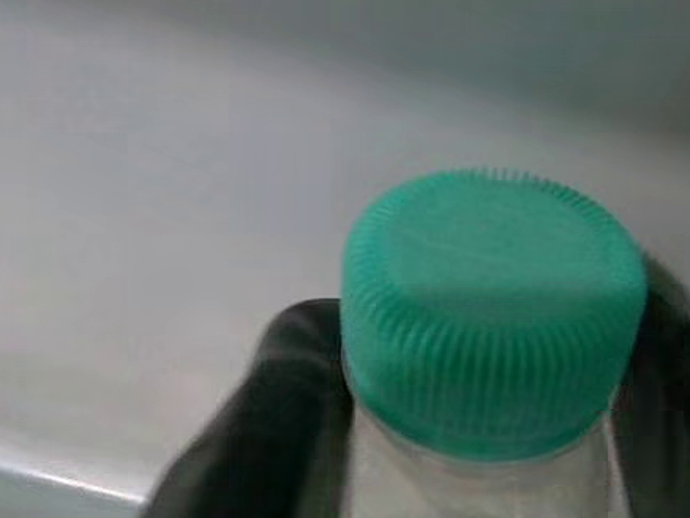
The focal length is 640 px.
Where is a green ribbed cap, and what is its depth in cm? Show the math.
Pixel: (491, 305)
Edge pixels: (341, 315), (640, 315)
Apparent size = 640 - 341 = 299 px
Actual size: about 3.4 cm
Distance from the camera = focal length * actual size / apparent size = 640 * 3.4 / 299 = 7.3 cm
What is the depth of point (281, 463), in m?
0.066
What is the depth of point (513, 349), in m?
0.066
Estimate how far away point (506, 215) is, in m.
0.079
